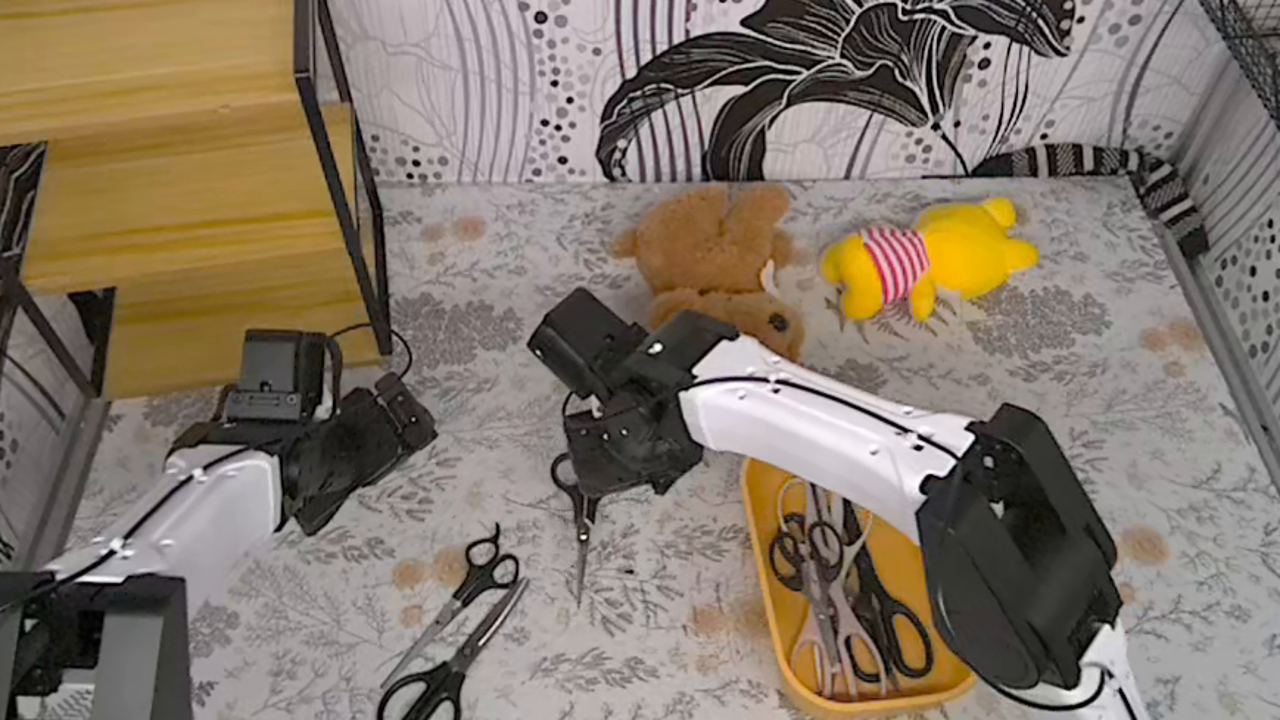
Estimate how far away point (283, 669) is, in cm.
89.2
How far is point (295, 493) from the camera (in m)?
0.69
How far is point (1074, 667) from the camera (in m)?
0.57
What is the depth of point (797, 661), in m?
0.87
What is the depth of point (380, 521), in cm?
97.6
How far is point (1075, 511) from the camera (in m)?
0.58
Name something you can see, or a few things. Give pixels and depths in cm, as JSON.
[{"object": "wooden shelf black frame", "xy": [204, 215], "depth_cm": 103.1}, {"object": "yellow plush toy", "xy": [915, 276], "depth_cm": 108.4}]
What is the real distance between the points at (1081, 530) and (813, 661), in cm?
35.8
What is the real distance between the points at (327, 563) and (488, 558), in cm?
14.2
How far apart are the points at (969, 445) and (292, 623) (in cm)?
60.7
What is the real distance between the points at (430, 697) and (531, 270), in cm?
46.1
